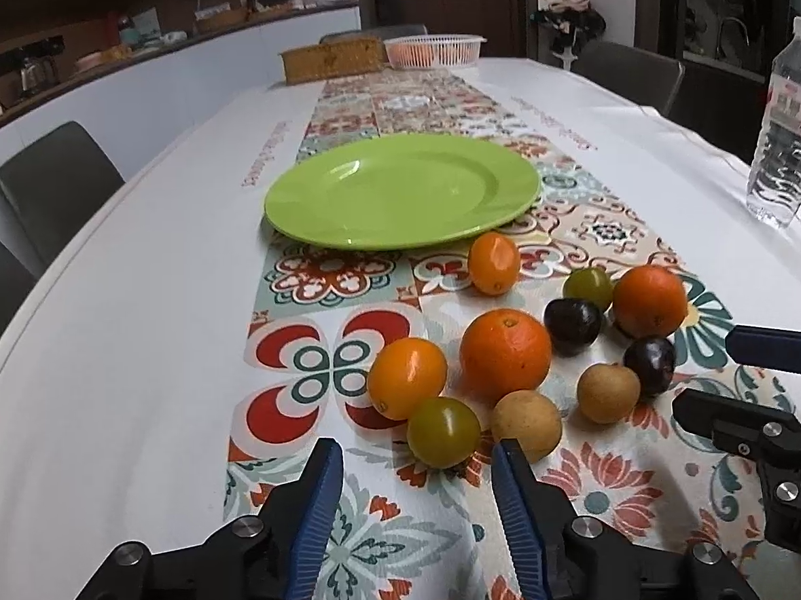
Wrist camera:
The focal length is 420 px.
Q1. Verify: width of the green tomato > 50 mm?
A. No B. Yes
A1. A

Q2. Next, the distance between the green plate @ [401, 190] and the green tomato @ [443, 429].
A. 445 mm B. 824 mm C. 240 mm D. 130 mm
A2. C

